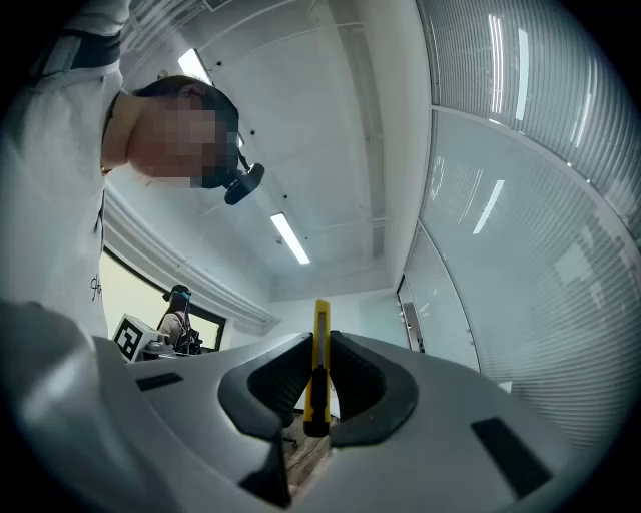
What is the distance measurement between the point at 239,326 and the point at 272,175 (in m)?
2.970

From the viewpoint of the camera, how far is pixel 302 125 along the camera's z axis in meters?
1.607

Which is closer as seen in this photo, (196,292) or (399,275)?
(196,292)

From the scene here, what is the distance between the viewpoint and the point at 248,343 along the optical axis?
2952 millimetres

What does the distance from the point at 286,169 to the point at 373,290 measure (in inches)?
116.04

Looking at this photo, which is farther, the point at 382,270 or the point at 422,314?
the point at 382,270

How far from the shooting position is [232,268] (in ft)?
9.387

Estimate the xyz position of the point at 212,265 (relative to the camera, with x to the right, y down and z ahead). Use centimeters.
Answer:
(-194.2, 10.5, 238.8)

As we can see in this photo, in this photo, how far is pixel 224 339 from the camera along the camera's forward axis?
2.509 m

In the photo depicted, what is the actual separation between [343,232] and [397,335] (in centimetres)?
234.6

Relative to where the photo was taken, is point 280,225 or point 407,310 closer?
point 280,225

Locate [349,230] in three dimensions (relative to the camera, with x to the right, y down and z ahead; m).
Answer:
(0.592, -0.600, 3.168)

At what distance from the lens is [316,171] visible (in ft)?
7.031

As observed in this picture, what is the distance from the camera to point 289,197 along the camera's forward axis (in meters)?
2.488

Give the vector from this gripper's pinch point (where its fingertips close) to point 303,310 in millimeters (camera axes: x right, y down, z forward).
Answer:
(-405, 1167, 3413)

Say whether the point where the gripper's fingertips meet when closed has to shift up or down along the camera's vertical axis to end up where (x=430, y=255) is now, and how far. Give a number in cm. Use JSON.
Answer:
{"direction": "up", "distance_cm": 8.7}

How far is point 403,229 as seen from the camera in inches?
80.45

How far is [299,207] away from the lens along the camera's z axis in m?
2.656

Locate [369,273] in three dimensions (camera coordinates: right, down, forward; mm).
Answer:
(1169, 340, 3609)

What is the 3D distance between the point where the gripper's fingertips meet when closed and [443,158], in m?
1.411

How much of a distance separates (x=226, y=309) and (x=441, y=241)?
11.332 ft

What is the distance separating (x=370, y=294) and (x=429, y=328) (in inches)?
67.13

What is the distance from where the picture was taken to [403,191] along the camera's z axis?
1.730 meters

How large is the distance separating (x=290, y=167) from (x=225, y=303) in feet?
8.776

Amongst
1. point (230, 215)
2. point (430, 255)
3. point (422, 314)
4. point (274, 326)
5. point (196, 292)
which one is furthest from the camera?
point (274, 326)

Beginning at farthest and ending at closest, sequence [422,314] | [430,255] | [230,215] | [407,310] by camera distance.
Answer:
[407,310]
[230,215]
[422,314]
[430,255]

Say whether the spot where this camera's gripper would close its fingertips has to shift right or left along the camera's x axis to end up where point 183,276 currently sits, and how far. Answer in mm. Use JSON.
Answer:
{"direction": "left", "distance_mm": 2091}
